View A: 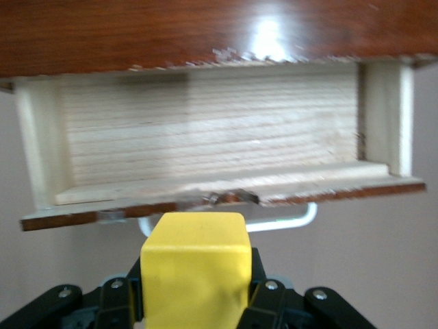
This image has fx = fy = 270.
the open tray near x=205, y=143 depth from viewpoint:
0.27 metres
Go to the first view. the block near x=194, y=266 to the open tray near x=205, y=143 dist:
0.16 metres
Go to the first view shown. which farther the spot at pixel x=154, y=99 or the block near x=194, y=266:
the spot at pixel x=154, y=99
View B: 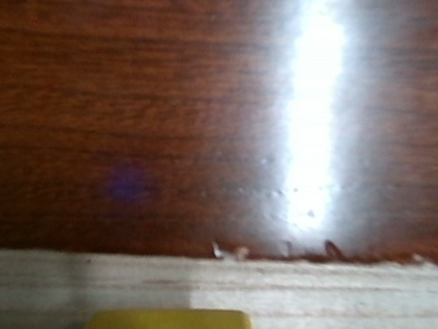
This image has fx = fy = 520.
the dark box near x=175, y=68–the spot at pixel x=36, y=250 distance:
0.05 metres
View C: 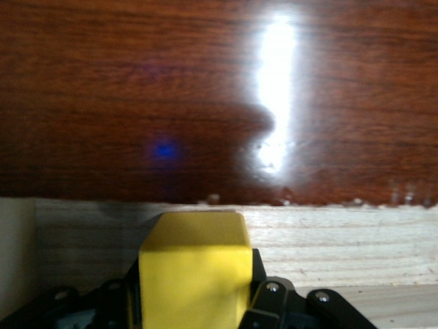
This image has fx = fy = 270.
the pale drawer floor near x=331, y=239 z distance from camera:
0.18 metres
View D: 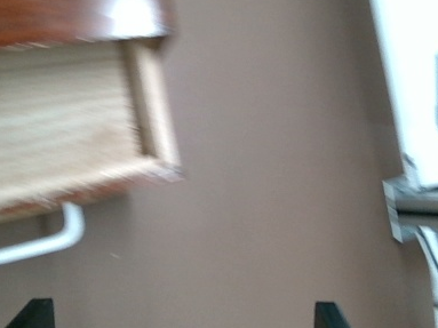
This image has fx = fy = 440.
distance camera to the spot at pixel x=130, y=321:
0.49 metres
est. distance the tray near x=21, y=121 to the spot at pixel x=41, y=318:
0.26 metres
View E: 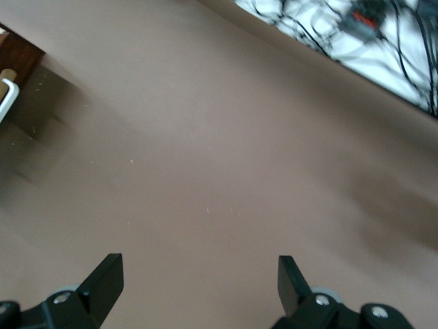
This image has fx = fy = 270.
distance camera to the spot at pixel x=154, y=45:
0.65 metres
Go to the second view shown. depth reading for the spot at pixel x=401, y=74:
0.12 metres
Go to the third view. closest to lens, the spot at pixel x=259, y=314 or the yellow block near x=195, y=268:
the spot at pixel x=259, y=314
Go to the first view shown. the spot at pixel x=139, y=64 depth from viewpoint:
0.17 metres
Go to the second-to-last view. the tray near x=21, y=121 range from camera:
0.36 metres
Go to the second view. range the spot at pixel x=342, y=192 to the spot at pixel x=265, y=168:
0.02 metres
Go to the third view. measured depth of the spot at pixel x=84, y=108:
0.07 metres
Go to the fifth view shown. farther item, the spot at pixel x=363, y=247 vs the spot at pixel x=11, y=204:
the spot at pixel x=11, y=204
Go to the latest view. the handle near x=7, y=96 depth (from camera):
0.52 metres
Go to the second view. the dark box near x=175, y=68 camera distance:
0.11 metres
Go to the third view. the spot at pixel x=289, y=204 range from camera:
0.08 metres
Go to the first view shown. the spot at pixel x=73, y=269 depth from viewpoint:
0.39 metres
